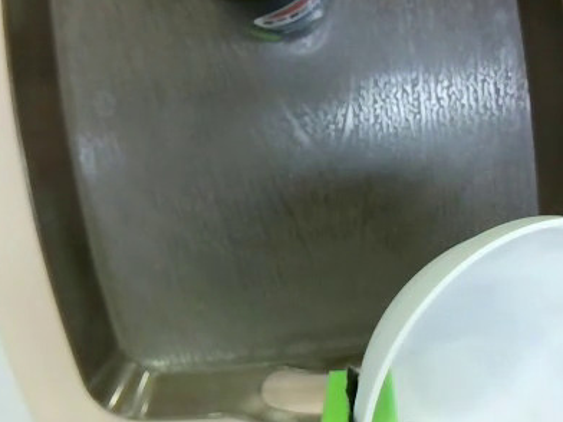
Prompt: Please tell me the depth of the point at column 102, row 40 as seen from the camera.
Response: Around 10.4 inches.

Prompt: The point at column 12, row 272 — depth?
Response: Somewhere near 11.8 inches.

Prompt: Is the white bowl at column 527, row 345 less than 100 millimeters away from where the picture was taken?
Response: No.

